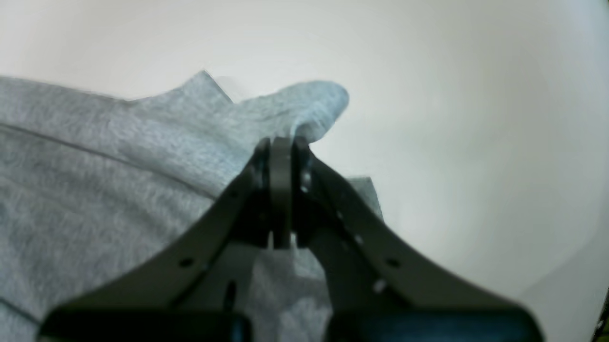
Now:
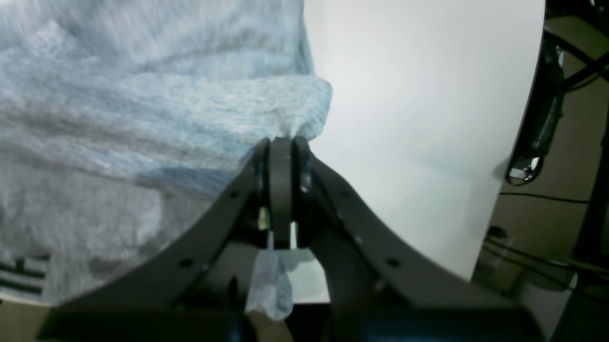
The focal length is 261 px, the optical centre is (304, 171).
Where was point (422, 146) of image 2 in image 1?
out of view
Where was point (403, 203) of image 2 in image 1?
out of view
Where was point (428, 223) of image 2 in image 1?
out of view
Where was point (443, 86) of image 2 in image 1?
out of view
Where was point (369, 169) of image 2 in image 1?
out of view
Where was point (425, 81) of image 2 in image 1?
out of view
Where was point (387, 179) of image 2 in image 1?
out of view
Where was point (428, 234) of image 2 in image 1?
out of view
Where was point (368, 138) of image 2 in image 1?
out of view
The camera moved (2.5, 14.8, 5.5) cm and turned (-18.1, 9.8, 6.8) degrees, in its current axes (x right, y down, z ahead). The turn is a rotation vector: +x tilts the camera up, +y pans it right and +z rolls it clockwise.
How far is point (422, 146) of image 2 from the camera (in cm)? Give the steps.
In image 1: out of view, so can't triangulate
Depth by eye: about 26.1 cm
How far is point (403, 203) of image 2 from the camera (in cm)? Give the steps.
In image 1: out of view, so can't triangulate
Depth by eye: about 26.9 cm
